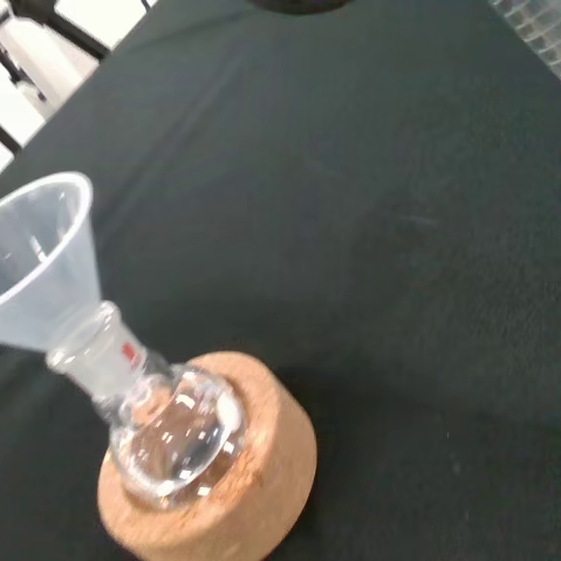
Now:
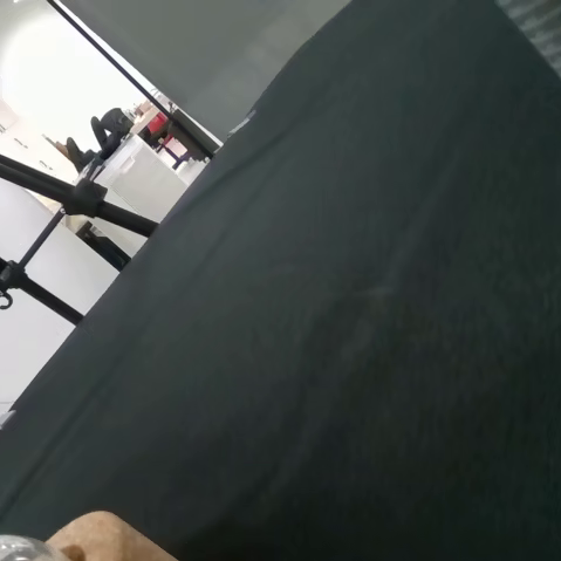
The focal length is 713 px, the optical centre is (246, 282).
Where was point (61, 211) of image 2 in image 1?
[9, 11]
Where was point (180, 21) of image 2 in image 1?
out of view
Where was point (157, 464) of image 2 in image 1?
[214, 310]
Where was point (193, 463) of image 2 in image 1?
[257, 317]
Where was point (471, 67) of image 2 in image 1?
[490, 27]
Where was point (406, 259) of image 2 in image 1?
[444, 198]
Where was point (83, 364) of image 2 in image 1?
hidden
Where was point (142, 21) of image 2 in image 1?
out of view
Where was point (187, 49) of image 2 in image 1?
out of view
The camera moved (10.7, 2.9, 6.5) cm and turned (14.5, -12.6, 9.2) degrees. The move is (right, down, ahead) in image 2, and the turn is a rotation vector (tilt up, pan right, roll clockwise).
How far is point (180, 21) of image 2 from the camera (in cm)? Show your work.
Match in image 1: out of view, so can't triangulate
Depth by eye ≈ 228.2 cm
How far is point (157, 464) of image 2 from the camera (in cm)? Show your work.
Match in image 1: (214, 310)
Lens distortion: small
Without the rotation = (214, 310) rotated by (-14.5, 12.6, -9.2) degrees = (395, 490)
Shift in x = 395 - 157 = 238 px
Pixels from centre = 395 - 246 = 149 px
Depth = (focal length * move right - pixels from centre * move ahead) / shift = (713 * 10.7 - 149 * 6.5) / 238 = (7629.1 - 968.5) / 238 = 6660.6 / 238 = 28.0 cm
